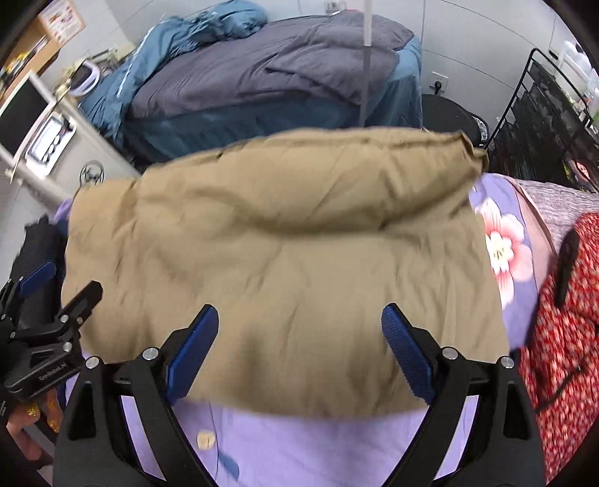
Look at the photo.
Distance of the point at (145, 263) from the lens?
20.2 centimetres

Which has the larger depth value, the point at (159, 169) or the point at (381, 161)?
the point at (159, 169)

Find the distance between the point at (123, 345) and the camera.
17.8 centimetres

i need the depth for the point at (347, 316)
16.3 centimetres

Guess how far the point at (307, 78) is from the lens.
42.7 centimetres

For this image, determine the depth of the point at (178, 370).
6.4 centimetres

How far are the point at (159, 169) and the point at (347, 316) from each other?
26.8 centimetres

